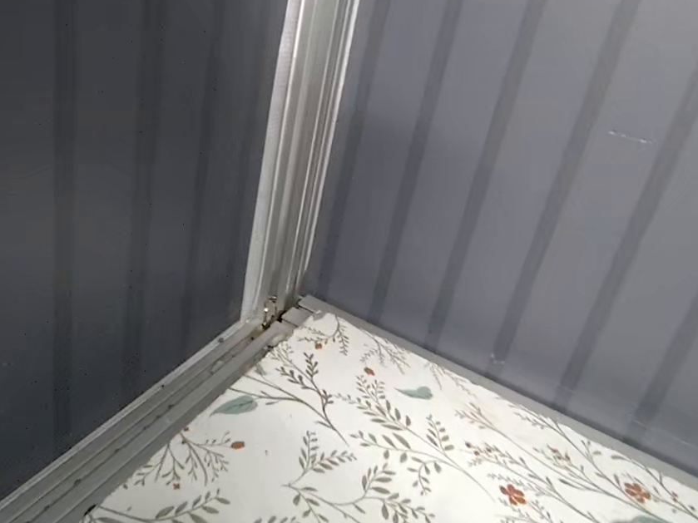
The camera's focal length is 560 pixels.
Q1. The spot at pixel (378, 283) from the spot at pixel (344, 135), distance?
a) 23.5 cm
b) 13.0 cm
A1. b)

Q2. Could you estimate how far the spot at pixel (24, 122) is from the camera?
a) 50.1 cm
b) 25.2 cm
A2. b)

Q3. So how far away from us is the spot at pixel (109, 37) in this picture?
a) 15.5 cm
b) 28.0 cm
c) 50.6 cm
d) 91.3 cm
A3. b)

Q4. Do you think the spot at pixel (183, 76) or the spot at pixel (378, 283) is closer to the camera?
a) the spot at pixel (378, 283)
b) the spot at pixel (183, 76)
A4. b)

